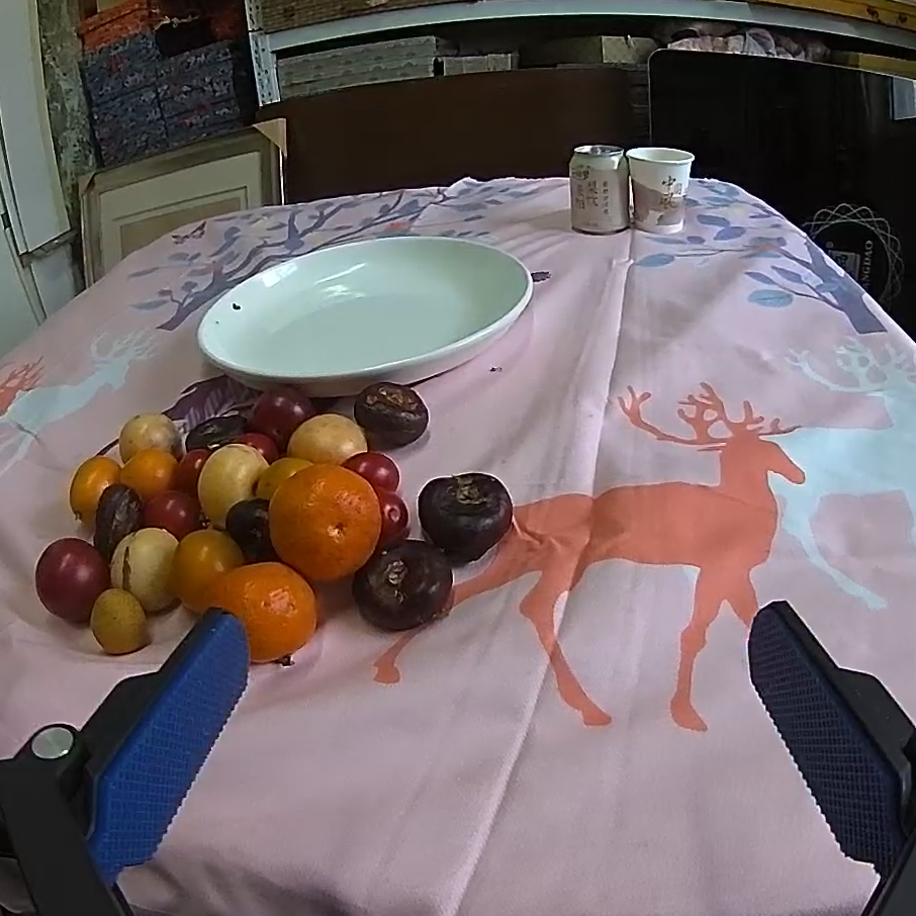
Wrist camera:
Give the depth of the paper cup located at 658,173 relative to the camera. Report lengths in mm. 589 mm.
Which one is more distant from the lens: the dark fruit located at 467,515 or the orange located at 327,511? The dark fruit.
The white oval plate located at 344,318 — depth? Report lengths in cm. 49.1 cm.
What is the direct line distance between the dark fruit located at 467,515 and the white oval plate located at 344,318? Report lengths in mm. 277 mm.
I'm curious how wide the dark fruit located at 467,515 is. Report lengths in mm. 43 mm.
